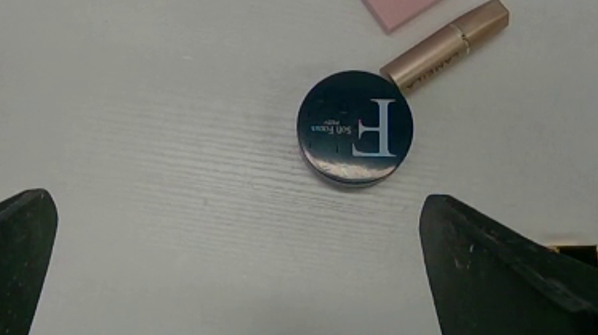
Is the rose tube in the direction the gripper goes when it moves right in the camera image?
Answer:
Yes
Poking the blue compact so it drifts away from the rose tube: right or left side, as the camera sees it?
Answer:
Right
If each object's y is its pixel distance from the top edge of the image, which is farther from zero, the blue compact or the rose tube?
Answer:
The blue compact
